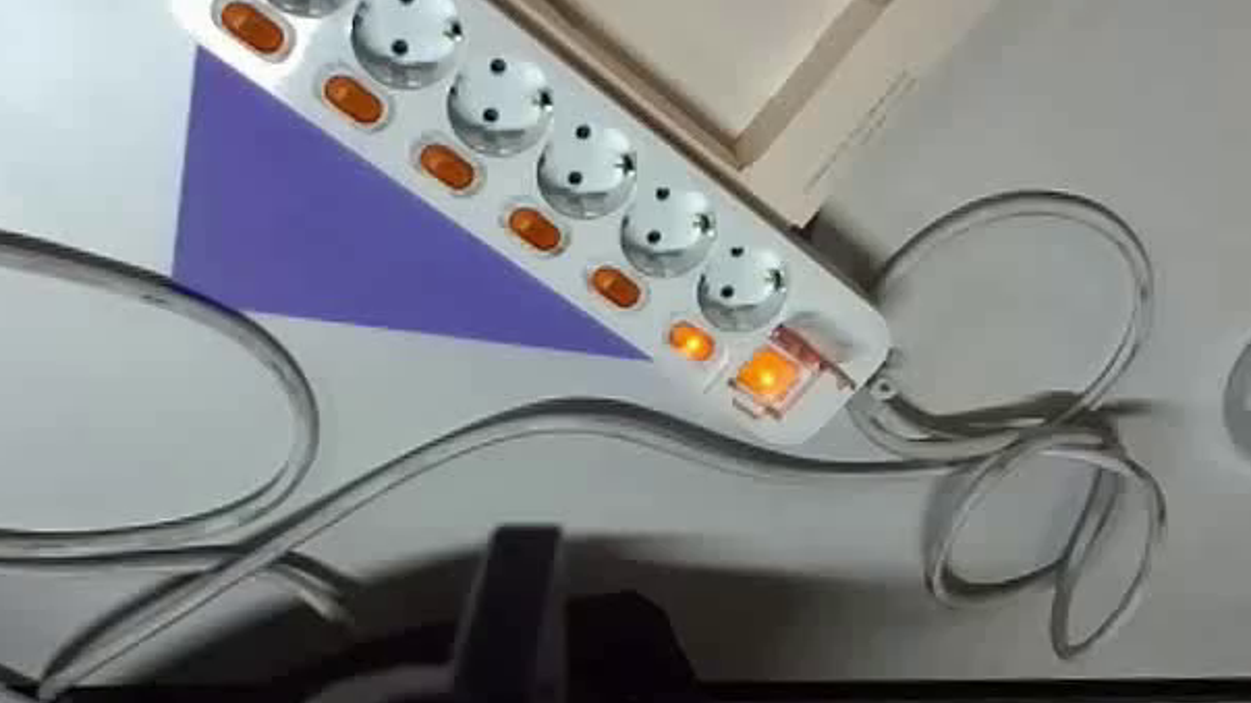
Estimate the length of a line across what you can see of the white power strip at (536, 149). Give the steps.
Physical size: about 7.4 cm
Endpoints: (472, 236), (587, 81)
Size in the image = sqrt((587 - 472)^2 + (236 - 81)^2) = 193 px
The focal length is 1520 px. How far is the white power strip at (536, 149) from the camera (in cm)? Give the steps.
Depth = focal length * physical size / size in the image = 1520 * 7.4 / 193 = 58.3 cm
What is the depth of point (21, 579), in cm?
64.9
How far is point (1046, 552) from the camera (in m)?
0.78
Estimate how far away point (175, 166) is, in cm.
58.1
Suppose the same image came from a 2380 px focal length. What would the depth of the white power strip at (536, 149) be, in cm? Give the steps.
Depth = focal length * physical size / size in the image = 2380 * 7.4 / 193 = 91.3 cm
